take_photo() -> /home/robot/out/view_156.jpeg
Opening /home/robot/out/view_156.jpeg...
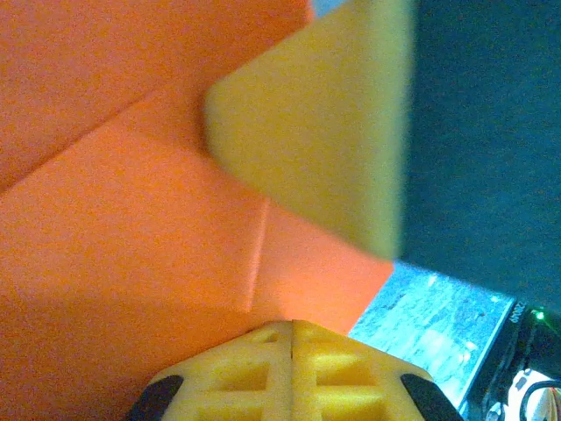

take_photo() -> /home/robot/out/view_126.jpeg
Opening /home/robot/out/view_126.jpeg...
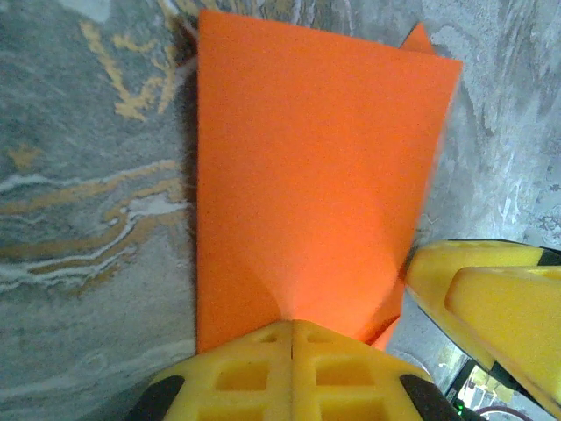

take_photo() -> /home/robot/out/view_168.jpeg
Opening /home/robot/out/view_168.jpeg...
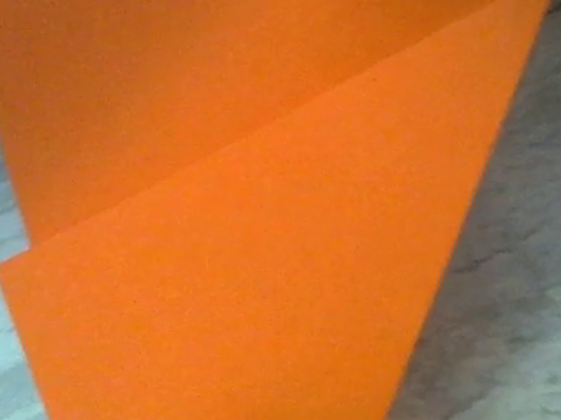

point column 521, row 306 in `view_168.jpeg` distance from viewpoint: 11 centimetres.
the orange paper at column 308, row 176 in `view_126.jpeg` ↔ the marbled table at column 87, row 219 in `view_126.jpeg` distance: 4 centimetres.
